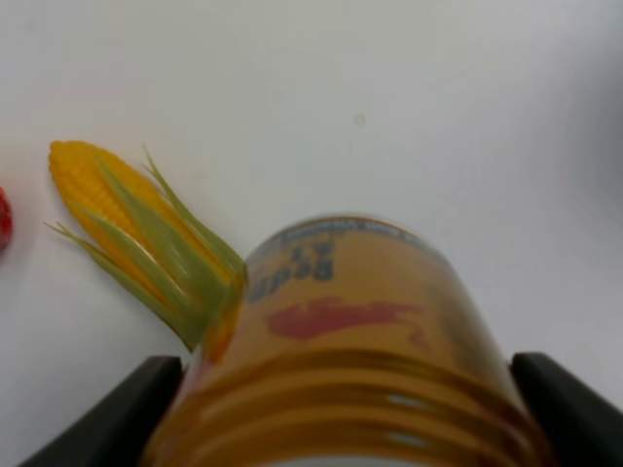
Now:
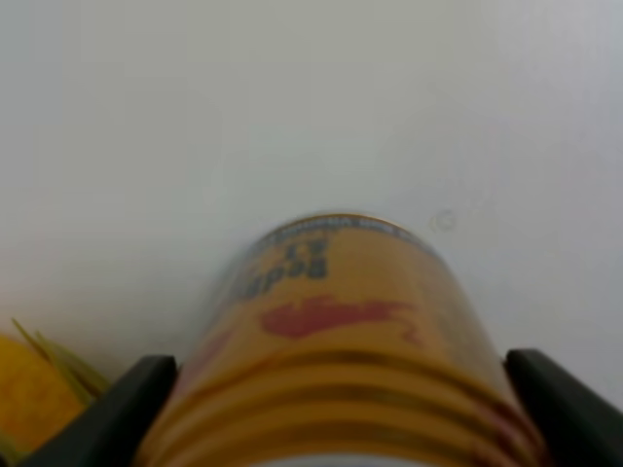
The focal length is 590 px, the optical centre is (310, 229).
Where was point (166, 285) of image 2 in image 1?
[197, 146]
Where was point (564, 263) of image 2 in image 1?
[408, 147]
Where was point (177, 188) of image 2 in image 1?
[207, 92]
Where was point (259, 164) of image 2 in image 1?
[253, 83]
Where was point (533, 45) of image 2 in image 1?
[400, 32]
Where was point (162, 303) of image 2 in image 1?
[193, 155]
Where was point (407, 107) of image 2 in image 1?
[334, 59]
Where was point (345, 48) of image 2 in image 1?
[304, 24]
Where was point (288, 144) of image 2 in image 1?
[270, 73]
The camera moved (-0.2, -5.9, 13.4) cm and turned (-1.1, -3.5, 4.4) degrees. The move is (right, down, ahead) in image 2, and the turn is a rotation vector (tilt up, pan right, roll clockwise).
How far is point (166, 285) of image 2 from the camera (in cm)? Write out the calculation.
In image 1: (197, 146)
Lens distortion: small
With the camera's turn undone = (197, 146) rotated by (1.1, 3.5, -4.4) degrees = (227, 143)
Disparity in y = 143 - 285 = -142 px
Pixels from centre = 143 - 229 = -86 px
Depth = (focal length × move down - pixels from centre × move ahead) / disparity = (590 × (-5.9) - (-86) × 13.4) / (-142) = (-3481 - (-1152.4)) / (-142) = -2328.6 / (-142) = 16.4 cm
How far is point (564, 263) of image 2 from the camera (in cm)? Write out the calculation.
In image 1: (408, 147)
Lens distortion: small
With the camera's turn undone = (408, 147) rotated by (1.1, 3.5, -4.4) degrees = (439, 126)
Disparity in y = 126 - 263 = -137 px
Pixels from centre = 126 - 229 = -103 px
Depth = (focal length × move down - pixels from centre × move ahead) / disparity = (590 × (-5.9) - (-103) × 13.4) / (-137) = (-3481 - (-1380.2)) / (-137) = -2100.8 / (-137) = 15.3 cm
